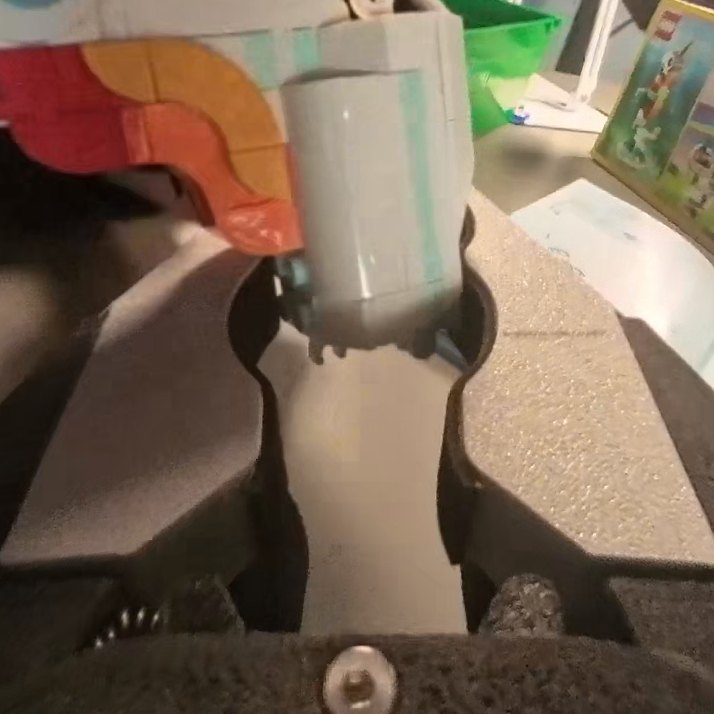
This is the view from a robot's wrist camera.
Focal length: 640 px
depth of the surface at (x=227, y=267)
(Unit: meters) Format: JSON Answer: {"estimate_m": 0.104}
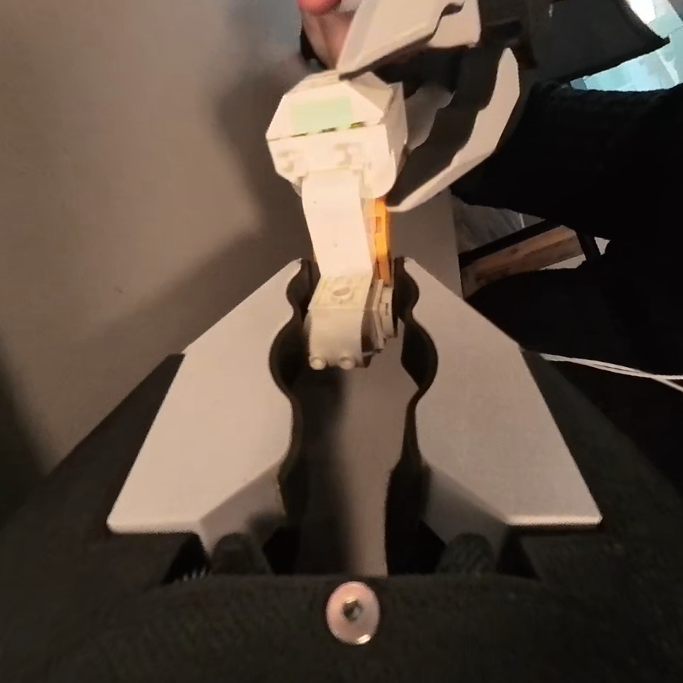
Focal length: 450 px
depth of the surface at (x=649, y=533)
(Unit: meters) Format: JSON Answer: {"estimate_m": 0.063}
